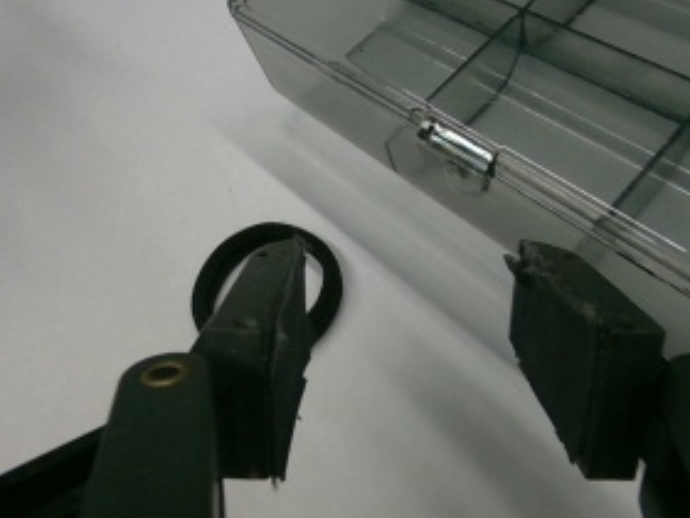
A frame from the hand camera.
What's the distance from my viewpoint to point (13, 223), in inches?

Somewhere near 8.4 inches.

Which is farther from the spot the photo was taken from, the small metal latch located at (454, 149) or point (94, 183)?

Point (94, 183) is farther.

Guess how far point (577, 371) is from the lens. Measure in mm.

Somewhere near 73 millimetres.

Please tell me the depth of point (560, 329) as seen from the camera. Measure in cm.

Approximately 7.9 centimetres.

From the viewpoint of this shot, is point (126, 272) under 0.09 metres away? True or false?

false

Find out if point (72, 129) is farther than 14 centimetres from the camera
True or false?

true

